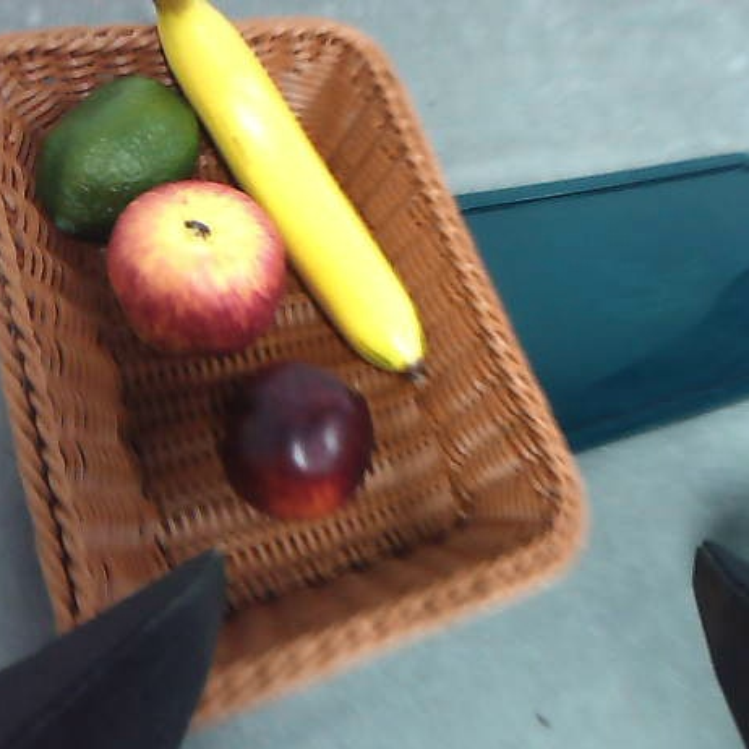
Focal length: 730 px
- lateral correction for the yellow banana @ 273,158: 87 mm left
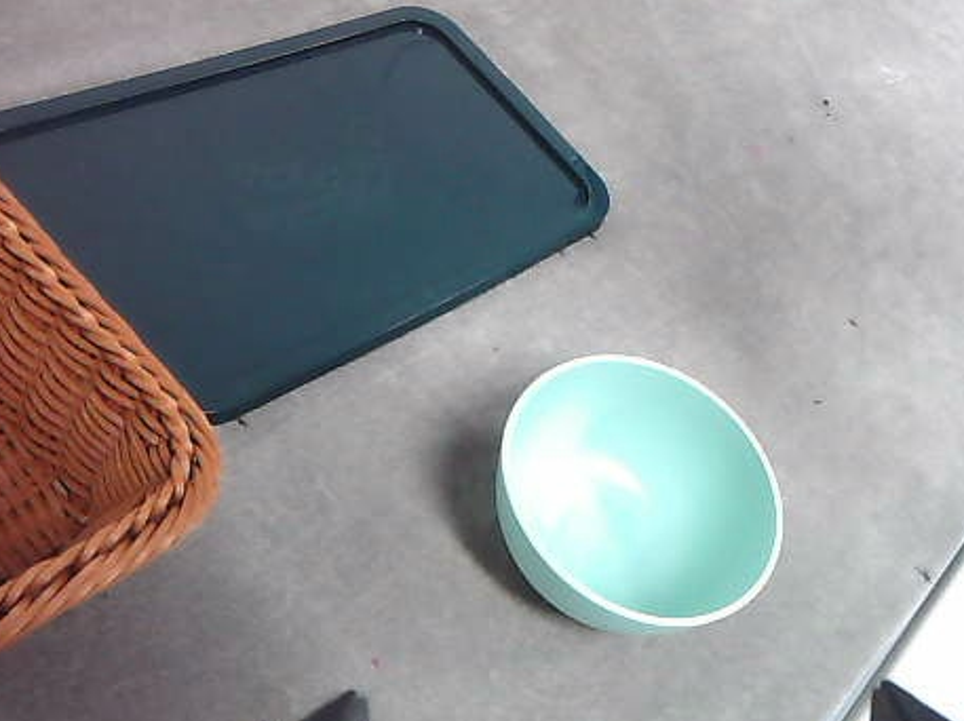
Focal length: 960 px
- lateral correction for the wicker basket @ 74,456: 186 mm left
